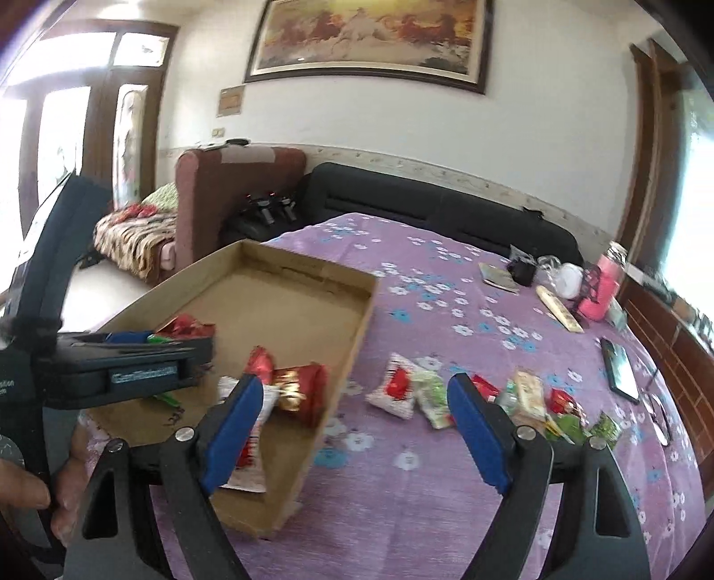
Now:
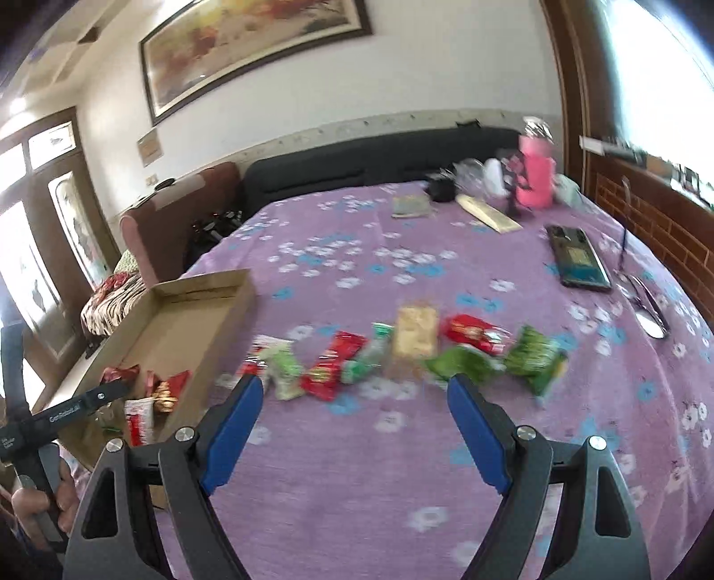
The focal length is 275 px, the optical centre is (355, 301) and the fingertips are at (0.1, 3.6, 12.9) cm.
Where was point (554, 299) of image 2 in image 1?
[606, 398]
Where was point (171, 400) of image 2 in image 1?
[300, 397]
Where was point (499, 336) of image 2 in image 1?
[582, 414]
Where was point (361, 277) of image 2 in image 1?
[473, 329]
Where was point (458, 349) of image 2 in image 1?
[568, 417]
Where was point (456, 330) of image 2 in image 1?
[558, 402]
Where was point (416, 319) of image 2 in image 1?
[529, 384]
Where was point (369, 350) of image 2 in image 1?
[505, 400]
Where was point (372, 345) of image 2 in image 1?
[506, 396]
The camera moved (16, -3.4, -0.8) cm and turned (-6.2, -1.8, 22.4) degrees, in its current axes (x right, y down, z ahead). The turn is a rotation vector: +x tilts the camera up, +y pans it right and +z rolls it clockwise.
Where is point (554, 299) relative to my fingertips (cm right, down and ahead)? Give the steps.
Same point in image 1: (606, 398)
Lens distortion: too large to triangulate
Estimated depth ≈ 24.8 cm
Right of the camera ≈ 22.2 cm
Down from the camera ≈ -0.3 cm
Offset = (right, down, depth) - fingertips = (22.2, -0.3, 24.8) - (0.1, 3.6, 12.9) = (22.1, -3.9, 11.9) cm
Is that point where the fingertips would close? no
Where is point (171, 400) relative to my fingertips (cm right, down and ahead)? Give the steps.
Same point in image 1: (300, 397)
Lens distortion: too large to triangulate
Estimated depth ≈ 19.8 cm
Right of the camera ≈ -16.9 cm
Down from the camera ≈ 9.0 cm
Offset = (right, down, depth) - fingertips = (-16.9, 9.0, 19.8) - (0.1, 3.6, 12.9) = (-17.0, 5.4, 6.9) cm
Is that point where the fingertips would close? no
